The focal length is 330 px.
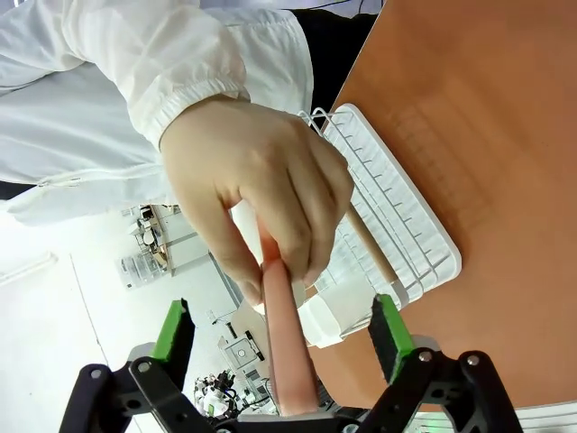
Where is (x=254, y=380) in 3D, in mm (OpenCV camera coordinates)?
(-398, 1796, 3421)

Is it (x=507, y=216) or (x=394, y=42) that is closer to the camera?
(x=507, y=216)

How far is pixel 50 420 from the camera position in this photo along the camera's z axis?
3.062 meters

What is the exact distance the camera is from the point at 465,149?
0.353 meters

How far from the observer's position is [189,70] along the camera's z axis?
0.711 feet

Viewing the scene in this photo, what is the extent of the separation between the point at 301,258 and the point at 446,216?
0.304 metres

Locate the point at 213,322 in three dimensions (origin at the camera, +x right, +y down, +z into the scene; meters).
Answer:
(-1.136, 1.479, 4.616)

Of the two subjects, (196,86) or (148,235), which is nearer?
(196,86)

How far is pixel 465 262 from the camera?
0.407 meters

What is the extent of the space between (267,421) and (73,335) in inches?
197.44

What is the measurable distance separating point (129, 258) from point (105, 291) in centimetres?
62.3

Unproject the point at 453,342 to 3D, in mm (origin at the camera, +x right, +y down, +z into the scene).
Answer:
(272, 197, 466)

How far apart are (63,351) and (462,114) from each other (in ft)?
16.734

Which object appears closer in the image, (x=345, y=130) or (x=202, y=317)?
(x=345, y=130)

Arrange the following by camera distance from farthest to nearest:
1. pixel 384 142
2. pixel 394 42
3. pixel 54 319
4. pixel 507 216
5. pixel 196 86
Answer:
pixel 54 319 > pixel 384 142 > pixel 394 42 > pixel 507 216 > pixel 196 86

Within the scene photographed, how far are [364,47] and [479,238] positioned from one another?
1.035 feet

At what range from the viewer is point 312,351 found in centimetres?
102.5

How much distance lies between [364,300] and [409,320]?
0.382 ft

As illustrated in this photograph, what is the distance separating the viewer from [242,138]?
193mm

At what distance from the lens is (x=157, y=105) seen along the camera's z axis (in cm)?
21.7

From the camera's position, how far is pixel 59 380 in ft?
11.083

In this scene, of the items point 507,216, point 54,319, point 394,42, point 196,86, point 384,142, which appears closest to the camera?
point 196,86

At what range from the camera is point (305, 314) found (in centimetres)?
56.7
